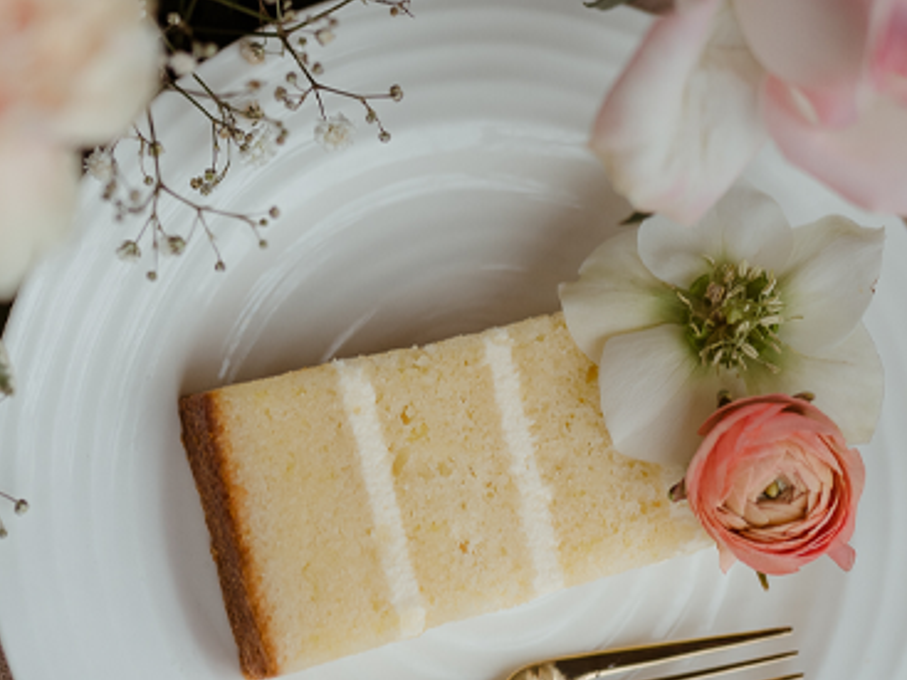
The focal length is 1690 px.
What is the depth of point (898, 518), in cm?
35.9
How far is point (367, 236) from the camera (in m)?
0.36
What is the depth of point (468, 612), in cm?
34.5
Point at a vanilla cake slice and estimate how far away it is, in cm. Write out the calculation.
Pixel: (418, 493)
Opposite edges: (211, 527), (656, 468)
Size in pixels = √((656 − 211)² + (527 − 468)²) = 449 px
Physical size ≈ 9.2 cm
Depth = focal length × physical size ÷ size in pixels = 1690 × 9.2 ÷ 449 = 34.6 cm
